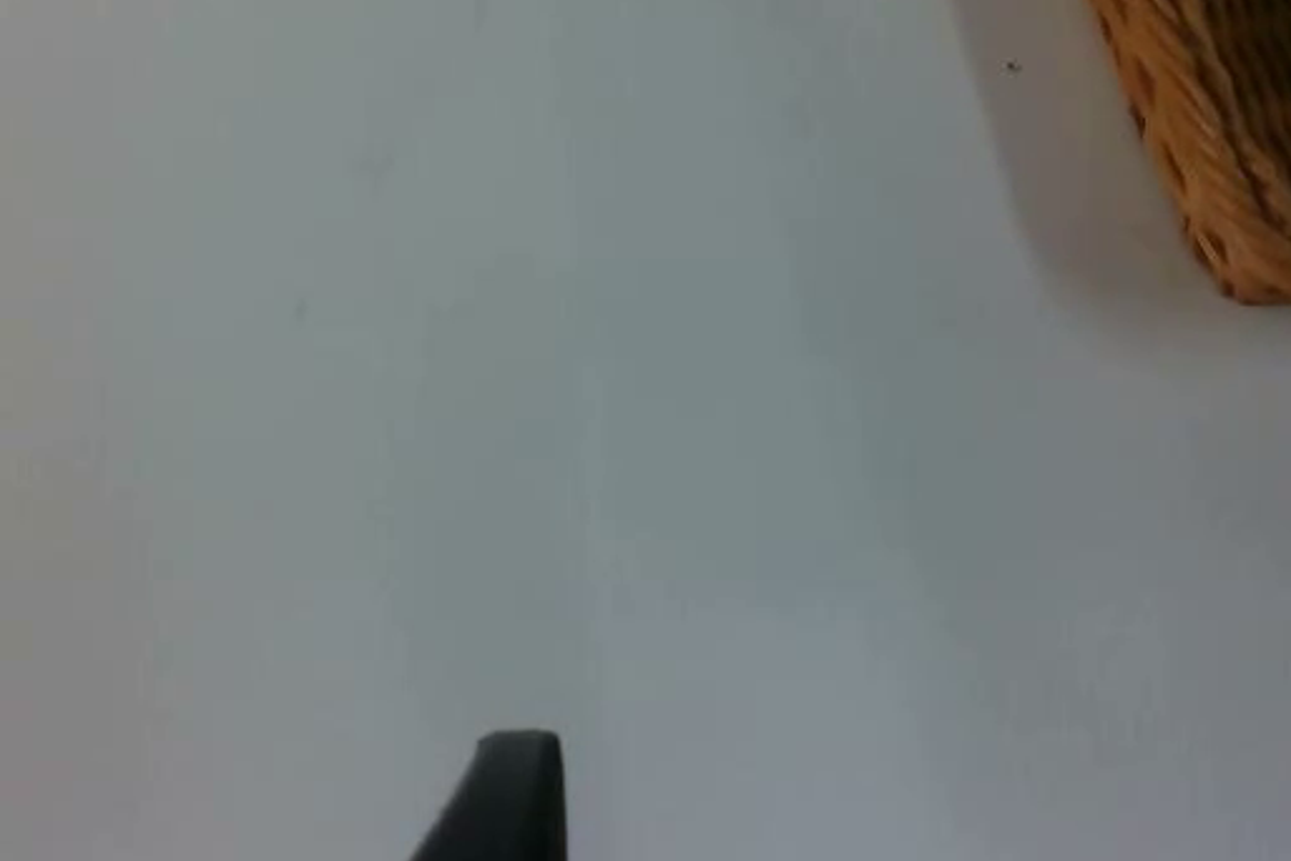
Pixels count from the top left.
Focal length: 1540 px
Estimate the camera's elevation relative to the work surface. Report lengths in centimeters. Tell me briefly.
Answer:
The lens's height over the work surface is 37.0 cm.
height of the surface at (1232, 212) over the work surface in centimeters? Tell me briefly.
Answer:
The surface at (1232, 212) is 6.0 cm above the work surface.
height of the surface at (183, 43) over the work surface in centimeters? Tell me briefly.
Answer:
The surface at (183, 43) is 0.0 cm above the work surface.
